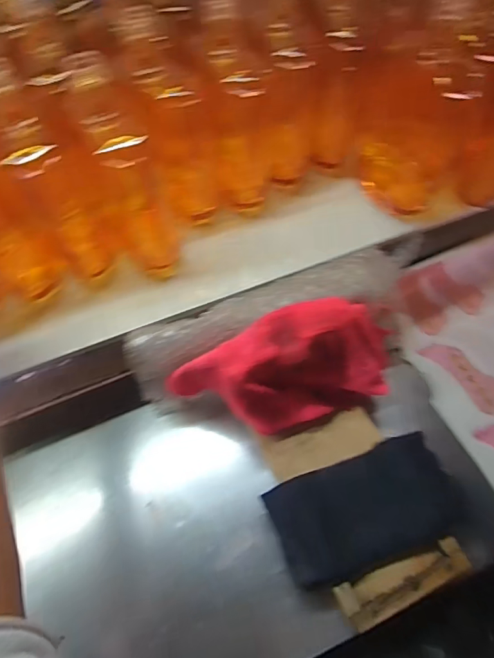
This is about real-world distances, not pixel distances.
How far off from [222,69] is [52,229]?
0.729 ft

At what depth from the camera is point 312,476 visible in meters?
0.429

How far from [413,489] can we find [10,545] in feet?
1.179

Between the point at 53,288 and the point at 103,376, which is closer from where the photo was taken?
the point at 53,288

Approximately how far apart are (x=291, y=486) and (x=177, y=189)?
1.060ft

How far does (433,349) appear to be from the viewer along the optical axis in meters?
0.521

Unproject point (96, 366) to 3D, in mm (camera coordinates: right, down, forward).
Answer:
(-178, 44, 501)

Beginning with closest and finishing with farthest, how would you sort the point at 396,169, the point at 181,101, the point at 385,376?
the point at 181,101
the point at 396,169
the point at 385,376

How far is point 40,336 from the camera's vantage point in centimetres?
45.5

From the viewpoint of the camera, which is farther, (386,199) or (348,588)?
(386,199)

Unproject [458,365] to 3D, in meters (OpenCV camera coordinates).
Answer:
(0.251, 0.044, 0.506)

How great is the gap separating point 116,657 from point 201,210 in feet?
1.624

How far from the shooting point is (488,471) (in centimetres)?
45.3

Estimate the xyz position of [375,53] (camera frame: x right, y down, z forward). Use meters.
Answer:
(0.130, -0.278, 0.427)

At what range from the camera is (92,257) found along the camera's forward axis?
17.67 inches

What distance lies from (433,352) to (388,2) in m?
0.376

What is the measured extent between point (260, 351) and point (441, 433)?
9.83 inches

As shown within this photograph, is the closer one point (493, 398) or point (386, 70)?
point (386, 70)

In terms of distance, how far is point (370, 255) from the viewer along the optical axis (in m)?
0.453

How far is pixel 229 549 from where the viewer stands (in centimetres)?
43.2

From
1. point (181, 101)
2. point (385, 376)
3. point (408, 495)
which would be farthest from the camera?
point (385, 376)

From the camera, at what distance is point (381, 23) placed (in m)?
0.421

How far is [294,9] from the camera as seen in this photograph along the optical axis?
1.255 ft
